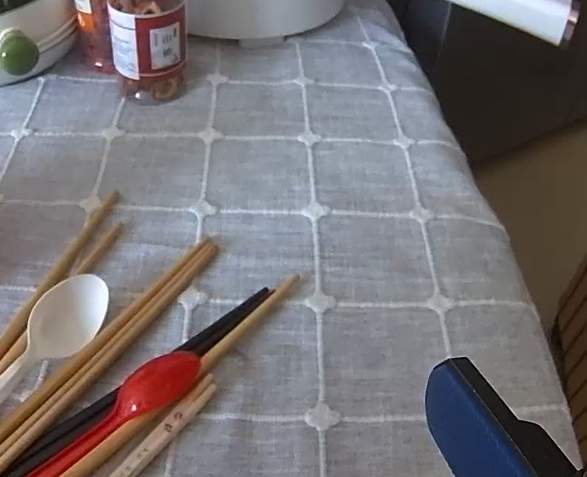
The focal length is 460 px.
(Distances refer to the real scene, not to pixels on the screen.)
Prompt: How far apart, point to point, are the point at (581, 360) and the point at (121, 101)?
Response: About 57.3 cm, straight-line.

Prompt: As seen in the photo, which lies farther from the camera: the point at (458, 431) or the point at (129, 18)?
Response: That's the point at (129, 18).

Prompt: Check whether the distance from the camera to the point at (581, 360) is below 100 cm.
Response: yep

